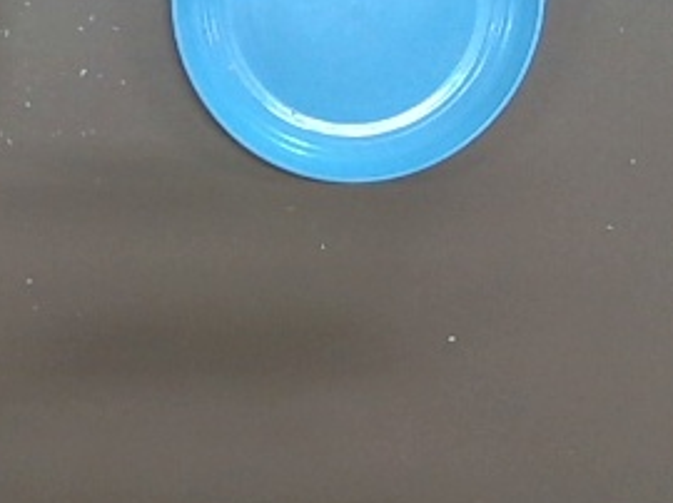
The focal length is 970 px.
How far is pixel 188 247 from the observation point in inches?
22.20

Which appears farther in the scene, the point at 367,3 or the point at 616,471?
the point at 616,471

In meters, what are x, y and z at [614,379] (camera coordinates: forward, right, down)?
(0.623, 0.171, 0.080)

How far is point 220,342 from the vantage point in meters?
0.583

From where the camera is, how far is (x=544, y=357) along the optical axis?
24.11 inches

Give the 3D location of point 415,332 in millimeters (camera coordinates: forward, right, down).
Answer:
(597, 46, 49)

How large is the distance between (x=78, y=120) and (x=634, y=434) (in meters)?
0.397

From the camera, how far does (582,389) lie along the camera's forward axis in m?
0.622

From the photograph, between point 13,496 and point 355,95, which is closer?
point 355,95

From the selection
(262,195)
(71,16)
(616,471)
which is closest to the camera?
(71,16)

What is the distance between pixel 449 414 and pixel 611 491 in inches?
4.83

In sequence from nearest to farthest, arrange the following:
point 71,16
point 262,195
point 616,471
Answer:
point 71,16
point 262,195
point 616,471

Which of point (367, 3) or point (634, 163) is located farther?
point (634, 163)

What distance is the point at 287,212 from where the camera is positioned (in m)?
0.566

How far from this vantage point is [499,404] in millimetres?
618

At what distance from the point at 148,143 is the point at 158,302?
0.096 meters

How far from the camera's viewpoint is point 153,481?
0.603 m

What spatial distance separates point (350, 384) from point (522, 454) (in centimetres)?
12.2

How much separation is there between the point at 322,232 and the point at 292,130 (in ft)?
0.221

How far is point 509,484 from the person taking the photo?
635 millimetres

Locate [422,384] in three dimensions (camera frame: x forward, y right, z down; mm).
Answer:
(608, 52, 82)

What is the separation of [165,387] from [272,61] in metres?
0.208

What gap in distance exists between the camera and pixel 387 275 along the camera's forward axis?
23.02 inches
